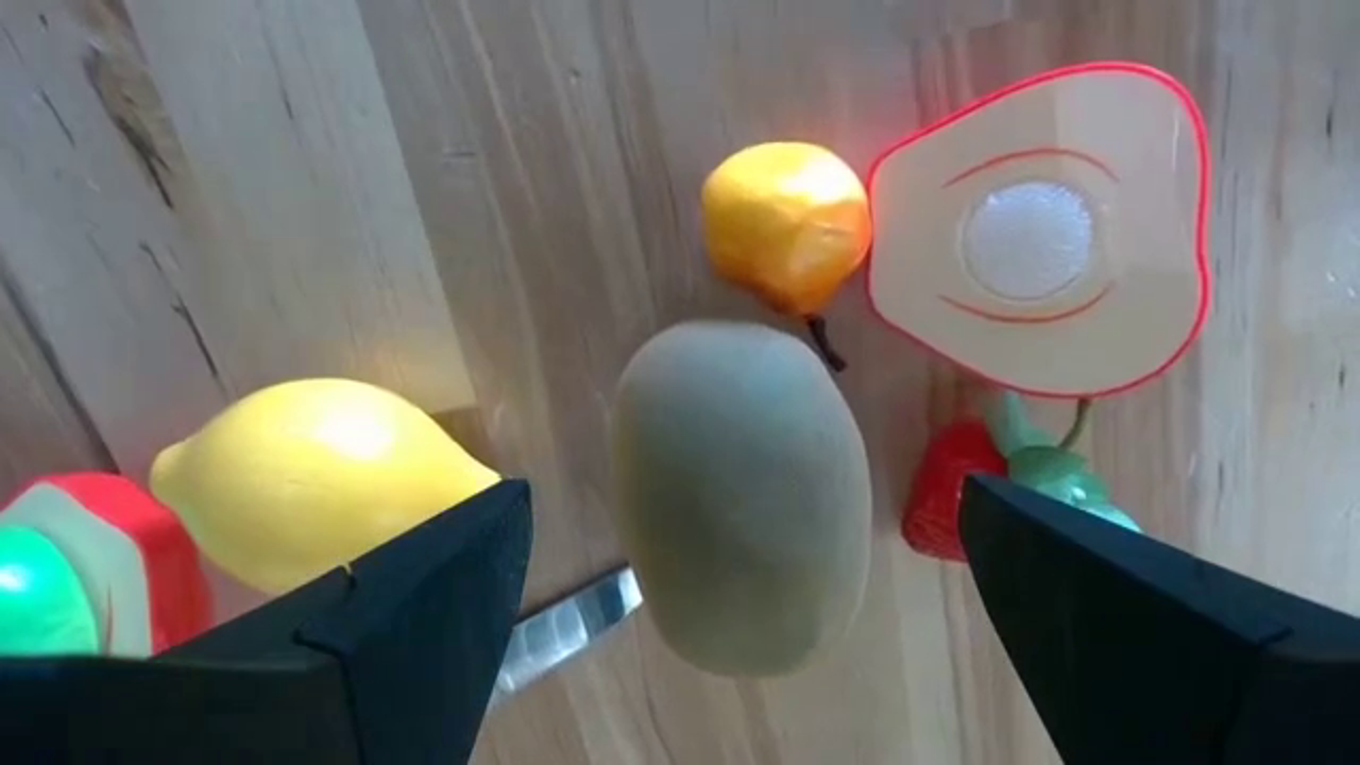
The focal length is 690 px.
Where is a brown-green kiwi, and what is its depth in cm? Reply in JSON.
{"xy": [744, 502], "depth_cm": 10.8}
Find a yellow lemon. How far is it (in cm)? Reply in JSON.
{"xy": [324, 466], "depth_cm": 12.4}
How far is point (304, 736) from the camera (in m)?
0.053
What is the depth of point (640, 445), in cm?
11.3
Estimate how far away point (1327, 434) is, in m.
0.159
